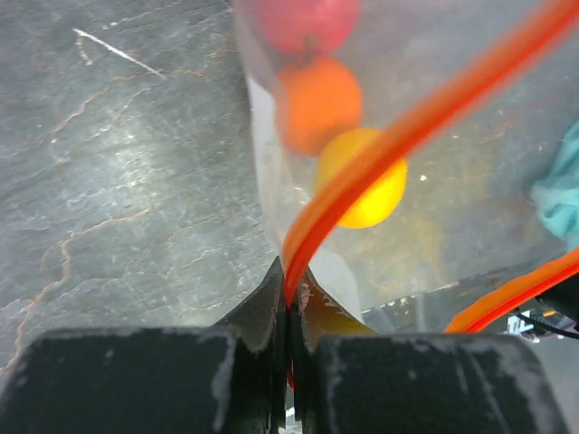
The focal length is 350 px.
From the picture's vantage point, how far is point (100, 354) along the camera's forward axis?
0.032m

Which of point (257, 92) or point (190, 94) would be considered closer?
point (190, 94)

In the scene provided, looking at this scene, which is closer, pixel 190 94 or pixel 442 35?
pixel 190 94

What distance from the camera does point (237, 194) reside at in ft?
1.101

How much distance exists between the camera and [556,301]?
456 mm

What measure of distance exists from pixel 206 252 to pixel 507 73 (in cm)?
36.1

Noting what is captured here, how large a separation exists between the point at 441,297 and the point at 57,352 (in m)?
0.482

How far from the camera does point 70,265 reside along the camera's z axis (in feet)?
1.042

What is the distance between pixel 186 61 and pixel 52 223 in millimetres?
181

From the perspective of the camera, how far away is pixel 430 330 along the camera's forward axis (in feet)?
1.545

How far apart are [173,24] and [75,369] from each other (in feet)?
0.995

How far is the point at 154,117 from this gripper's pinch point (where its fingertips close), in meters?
0.211

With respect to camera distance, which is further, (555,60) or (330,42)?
(555,60)

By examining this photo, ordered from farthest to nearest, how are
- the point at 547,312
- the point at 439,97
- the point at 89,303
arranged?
1. the point at 547,312
2. the point at 439,97
3. the point at 89,303

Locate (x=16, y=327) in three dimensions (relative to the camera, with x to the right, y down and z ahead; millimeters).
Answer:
(-259, 104, 324)

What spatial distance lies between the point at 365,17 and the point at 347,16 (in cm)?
1.6

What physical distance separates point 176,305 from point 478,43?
400mm

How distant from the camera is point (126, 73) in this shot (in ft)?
0.910

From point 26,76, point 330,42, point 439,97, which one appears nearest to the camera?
point 26,76

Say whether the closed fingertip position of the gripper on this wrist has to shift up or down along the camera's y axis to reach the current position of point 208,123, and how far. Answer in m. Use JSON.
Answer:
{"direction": "up", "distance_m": 0.100}

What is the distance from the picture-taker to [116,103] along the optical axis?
283 millimetres

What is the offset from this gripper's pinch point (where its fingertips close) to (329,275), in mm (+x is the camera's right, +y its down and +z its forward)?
(41, 47, 247)

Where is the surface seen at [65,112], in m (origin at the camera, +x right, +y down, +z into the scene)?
(-0.181, -0.082, 0.276)

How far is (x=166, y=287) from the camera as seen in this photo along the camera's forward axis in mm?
350

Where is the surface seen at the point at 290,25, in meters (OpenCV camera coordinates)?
(-0.004, -0.163, 0.299)

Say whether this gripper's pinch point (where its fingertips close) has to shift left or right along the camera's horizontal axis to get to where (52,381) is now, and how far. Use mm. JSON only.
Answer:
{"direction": "left", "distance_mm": 19}

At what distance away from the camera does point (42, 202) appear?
294mm
